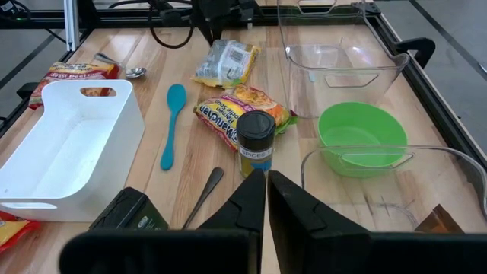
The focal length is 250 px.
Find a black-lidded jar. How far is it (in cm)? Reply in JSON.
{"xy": [256, 122], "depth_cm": 27.5}
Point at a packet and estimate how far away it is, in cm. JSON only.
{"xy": [224, 69], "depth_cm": 47.2}
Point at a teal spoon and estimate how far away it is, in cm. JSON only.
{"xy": [176, 92], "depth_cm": 45.6}
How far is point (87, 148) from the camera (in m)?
0.39
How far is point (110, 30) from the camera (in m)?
0.65
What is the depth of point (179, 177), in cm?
35.5
